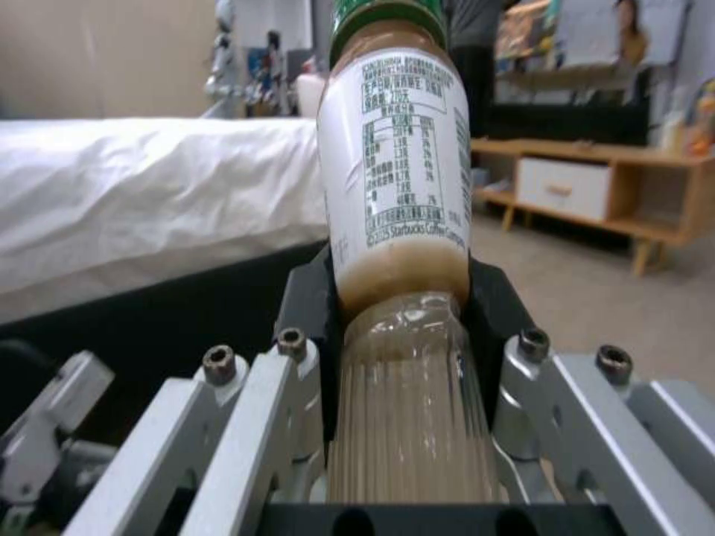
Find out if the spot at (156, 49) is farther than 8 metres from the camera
No
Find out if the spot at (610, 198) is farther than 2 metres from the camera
No
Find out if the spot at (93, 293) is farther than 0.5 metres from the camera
Yes
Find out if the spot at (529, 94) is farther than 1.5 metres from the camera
Yes
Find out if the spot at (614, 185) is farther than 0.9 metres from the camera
Yes
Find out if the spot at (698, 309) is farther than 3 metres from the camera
No
